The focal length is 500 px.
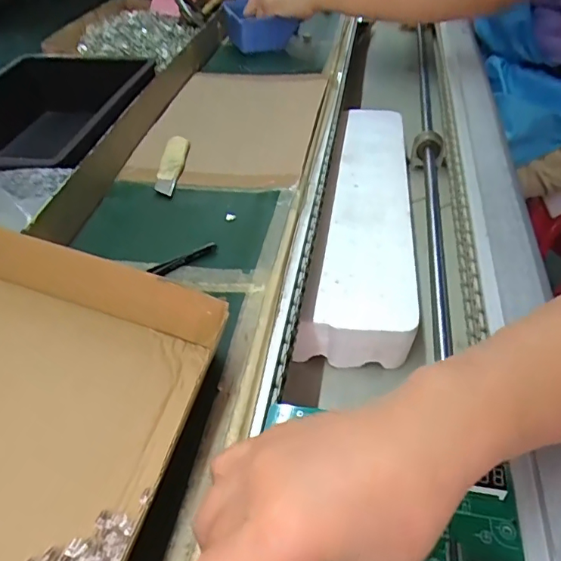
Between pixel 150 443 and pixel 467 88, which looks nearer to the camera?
pixel 150 443

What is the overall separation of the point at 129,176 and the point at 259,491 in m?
0.41

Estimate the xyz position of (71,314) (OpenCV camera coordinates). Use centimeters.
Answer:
(-13.8, 2.3, 33.1)

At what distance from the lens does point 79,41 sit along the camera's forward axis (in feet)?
3.27

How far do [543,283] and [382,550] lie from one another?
26.8cm

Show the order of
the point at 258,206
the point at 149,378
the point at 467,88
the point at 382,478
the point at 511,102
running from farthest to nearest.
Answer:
the point at 511,102 → the point at 467,88 → the point at 258,206 → the point at 149,378 → the point at 382,478

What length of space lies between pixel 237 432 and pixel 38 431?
0.366ft

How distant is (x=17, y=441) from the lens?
278 millimetres

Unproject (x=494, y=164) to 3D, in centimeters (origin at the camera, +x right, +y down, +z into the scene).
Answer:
(20.9, -11.4, 48.9)

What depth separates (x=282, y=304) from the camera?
37.6 cm

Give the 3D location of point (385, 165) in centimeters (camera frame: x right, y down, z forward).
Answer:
(13.3, -14.6, 63.4)

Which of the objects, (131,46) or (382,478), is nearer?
(382,478)

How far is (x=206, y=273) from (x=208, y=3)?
1056 millimetres

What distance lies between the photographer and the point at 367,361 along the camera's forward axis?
451mm

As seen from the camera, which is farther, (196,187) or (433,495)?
(196,187)

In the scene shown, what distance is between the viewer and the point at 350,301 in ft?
1.48

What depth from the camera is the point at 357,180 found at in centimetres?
59.5

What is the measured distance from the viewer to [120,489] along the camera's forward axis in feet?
0.87

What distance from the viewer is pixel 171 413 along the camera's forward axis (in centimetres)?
29.4

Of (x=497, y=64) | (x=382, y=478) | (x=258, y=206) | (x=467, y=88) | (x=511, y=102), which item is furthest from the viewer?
(x=497, y=64)

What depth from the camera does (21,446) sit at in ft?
0.91

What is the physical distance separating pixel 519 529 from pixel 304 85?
1.910 feet

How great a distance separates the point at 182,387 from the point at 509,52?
0.91 metres
